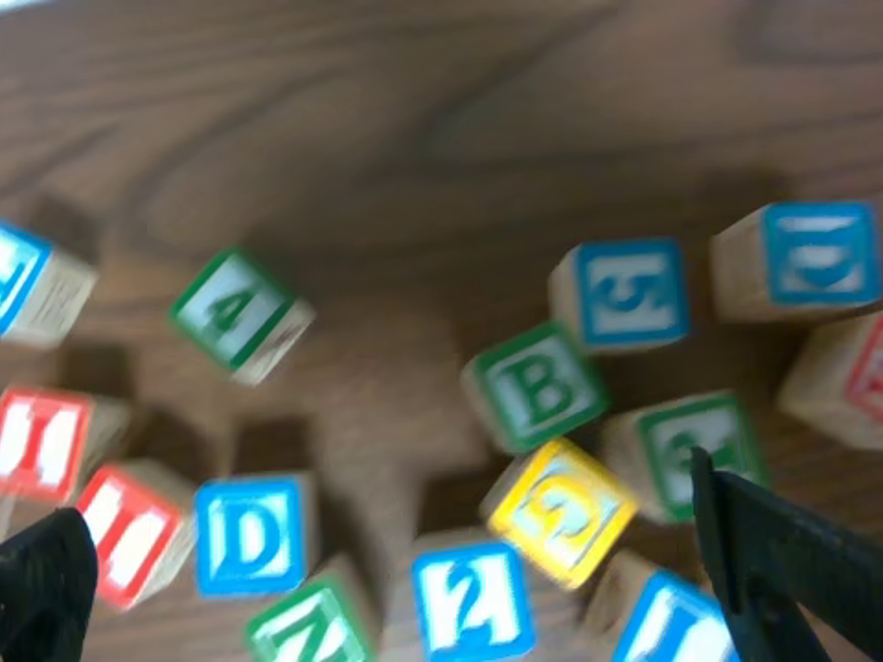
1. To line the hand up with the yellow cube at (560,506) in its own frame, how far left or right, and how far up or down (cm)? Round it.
Aligning the claw with the yellow cube at (560,506) in the tool frame takes 5 centimeters right and 4 centimeters down.
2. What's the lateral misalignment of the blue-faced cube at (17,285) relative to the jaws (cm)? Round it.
11 centimeters left to line up with the blue-faced cube at (17,285).
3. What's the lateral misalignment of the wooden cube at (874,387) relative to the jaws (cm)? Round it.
14 centimeters right to line up with the wooden cube at (874,387).
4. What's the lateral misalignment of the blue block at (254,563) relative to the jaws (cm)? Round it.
3 centimeters left to line up with the blue block at (254,563).
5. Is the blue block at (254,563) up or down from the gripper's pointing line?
For pointing at the blue block at (254,563), the required vertical shift in gripper coordinates is down.
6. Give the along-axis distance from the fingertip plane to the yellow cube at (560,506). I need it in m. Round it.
Looks like 0.06 meters.
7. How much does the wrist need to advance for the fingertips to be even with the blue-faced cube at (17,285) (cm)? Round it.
It's 10 centimeters.
